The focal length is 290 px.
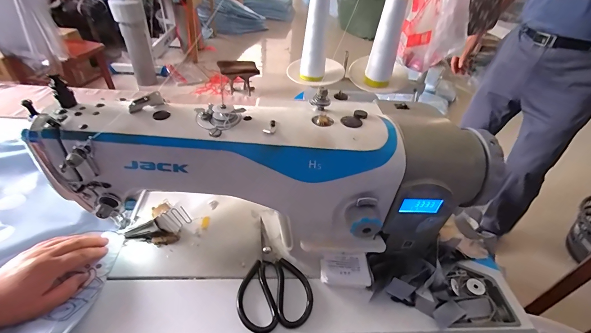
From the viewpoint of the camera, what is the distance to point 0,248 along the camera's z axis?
1.356 feet

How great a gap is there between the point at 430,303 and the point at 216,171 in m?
0.36

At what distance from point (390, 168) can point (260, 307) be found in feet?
0.84

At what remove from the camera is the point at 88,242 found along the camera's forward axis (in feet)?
1.41

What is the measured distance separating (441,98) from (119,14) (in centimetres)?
270.5

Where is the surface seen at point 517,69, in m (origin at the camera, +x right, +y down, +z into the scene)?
(0.852, -0.369, 1.103)

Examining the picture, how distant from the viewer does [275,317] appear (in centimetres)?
38.8

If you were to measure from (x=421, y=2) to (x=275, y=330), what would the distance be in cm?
57.4

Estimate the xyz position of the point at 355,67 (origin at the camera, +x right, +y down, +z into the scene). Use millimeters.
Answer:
(135, -221, 642)

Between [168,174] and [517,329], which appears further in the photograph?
[517,329]

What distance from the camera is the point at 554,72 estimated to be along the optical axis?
3.339 ft

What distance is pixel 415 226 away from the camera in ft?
1.31

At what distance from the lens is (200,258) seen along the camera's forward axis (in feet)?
1.50

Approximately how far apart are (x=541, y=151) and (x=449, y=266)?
94.9 centimetres

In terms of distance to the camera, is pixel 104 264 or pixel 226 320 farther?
pixel 104 264

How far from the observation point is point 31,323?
34.9cm

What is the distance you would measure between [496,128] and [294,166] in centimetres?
131.2

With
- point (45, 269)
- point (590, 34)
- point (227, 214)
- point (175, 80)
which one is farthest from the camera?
point (175, 80)

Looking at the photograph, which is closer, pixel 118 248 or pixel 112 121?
pixel 112 121

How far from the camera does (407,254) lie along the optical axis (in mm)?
449

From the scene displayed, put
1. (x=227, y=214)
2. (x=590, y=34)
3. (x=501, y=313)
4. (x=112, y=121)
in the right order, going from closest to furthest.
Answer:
(x=112, y=121) → (x=501, y=313) → (x=227, y=214) → (x=590, y=34)

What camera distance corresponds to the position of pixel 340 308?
408mm

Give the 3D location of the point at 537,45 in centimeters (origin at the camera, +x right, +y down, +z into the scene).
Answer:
(85.7, -43.0, 102.1)
